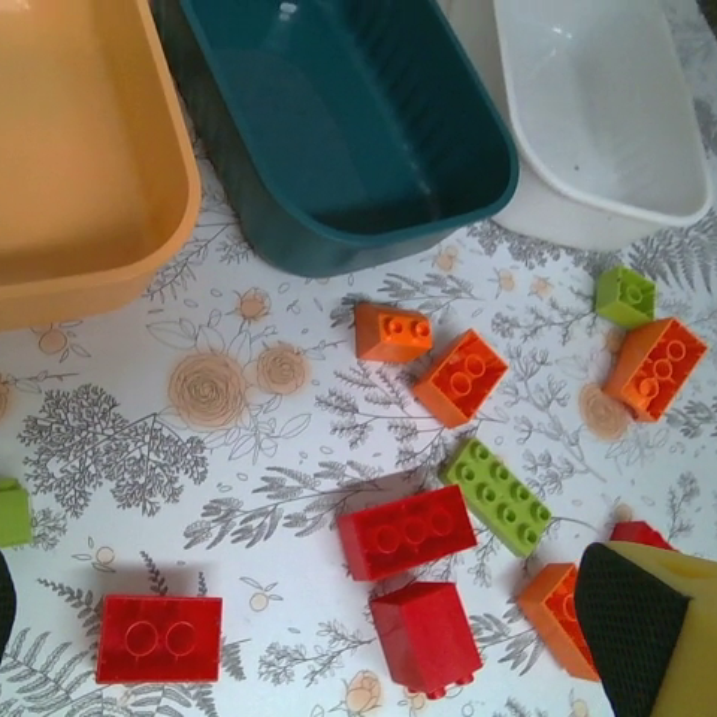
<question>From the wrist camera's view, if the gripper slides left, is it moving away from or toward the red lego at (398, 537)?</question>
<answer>Away from.</answer>
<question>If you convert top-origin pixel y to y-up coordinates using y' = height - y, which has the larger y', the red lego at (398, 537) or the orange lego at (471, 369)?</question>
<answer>The orange lego.</answer>
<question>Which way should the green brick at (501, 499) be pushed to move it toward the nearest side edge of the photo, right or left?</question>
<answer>Right.</answer>
